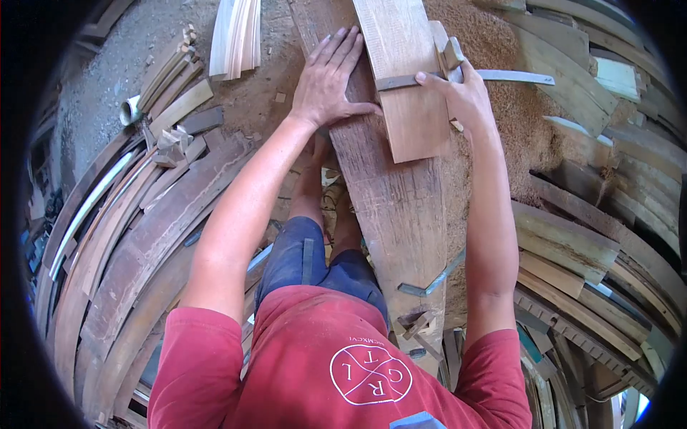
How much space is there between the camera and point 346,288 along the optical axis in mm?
563

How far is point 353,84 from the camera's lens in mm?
332

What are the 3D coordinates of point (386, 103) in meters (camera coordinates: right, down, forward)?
(0.043, -0.193, 0.316)

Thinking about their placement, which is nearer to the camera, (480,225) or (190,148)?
(480,225)

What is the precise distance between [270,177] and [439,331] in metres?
0.867

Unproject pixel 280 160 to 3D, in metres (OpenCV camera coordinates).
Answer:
(-0.115, -0.090, 0.296)

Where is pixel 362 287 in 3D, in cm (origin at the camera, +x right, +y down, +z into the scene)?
(0.6, 18.0, 60.3)

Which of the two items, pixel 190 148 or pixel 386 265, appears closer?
pixel 386 265

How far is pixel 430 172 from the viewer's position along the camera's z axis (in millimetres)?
426

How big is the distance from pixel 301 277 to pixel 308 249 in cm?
7.5

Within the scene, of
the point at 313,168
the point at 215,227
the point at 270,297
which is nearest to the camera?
the point at 215,227

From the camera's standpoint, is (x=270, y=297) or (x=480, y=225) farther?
(x=270, y=297)

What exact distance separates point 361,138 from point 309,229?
31.3 cm

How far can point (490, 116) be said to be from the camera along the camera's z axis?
23.8 cm

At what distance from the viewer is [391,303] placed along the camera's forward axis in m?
0.658

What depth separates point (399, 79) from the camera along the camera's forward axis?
28.5cm

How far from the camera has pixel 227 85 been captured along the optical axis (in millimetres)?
806

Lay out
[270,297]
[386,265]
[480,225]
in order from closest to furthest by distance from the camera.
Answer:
[480,225]
[270,297]
[386,265]

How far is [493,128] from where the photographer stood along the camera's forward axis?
23.9cm

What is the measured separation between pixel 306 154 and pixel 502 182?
1028 millimetres

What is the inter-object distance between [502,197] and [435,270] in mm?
376

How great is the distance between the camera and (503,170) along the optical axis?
9.94 inches

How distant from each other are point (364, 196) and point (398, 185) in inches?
2.92
